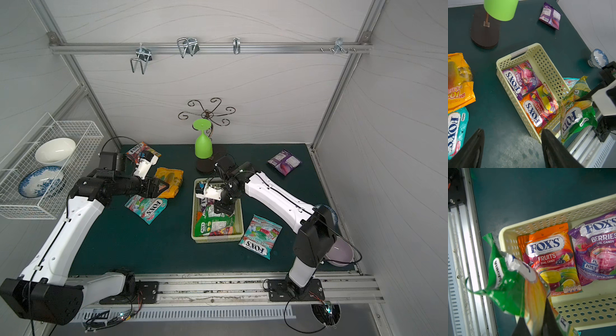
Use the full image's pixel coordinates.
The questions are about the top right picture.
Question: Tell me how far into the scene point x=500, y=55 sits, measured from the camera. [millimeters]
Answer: Point x=500, y=55 sits 381 millimeters from the camera.

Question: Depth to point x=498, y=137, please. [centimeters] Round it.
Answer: Along the camera's viewing axis, point x=498, y=137 is 30 centimeters out.

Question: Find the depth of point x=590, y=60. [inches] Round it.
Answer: Point x=590, y=60 appears at a camera distance of 24 inches.

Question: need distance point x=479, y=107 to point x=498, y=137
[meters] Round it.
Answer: Going straight from point x=479, y=107 to point x=498, y=137 covers 0.11 meters.

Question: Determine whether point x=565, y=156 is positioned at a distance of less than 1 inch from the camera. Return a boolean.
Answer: false

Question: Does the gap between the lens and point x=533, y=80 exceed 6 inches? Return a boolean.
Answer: true

